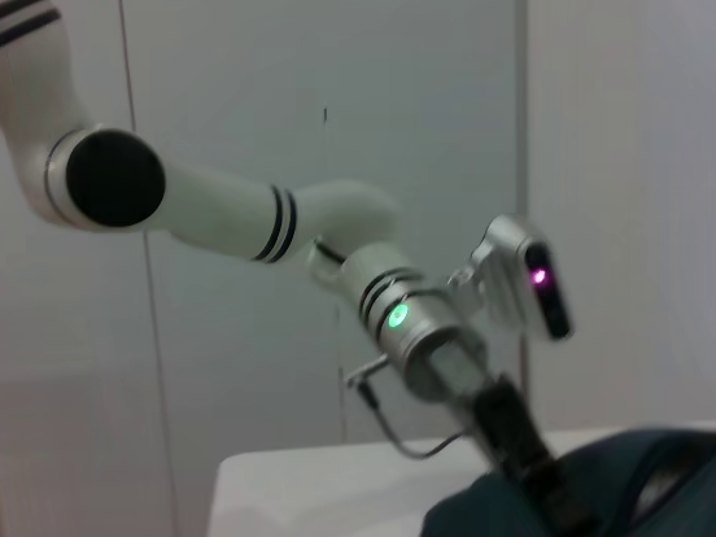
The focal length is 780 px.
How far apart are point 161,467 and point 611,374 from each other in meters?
0.922

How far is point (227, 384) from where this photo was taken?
156.0 cm

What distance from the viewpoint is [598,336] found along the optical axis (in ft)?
3.869

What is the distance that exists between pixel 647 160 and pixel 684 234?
0.374ft

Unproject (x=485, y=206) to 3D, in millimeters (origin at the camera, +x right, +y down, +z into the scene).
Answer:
(229, -111, 1414)

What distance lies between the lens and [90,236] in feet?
4.927

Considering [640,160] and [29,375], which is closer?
[640,160]

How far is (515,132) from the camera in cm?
139.9

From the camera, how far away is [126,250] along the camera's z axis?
1.506 m

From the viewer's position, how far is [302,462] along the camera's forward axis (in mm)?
805

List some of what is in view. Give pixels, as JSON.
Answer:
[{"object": "bag", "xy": [621, 523]}]

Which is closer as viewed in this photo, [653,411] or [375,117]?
[653,411]

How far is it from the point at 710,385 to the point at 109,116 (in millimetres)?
1064

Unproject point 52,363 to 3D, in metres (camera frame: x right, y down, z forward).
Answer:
(-0.605, 0.189, 1.554)

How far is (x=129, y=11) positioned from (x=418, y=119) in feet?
1.763

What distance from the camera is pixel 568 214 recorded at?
1230mm

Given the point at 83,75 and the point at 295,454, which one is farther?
the point at 83,75

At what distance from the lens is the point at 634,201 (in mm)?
1042
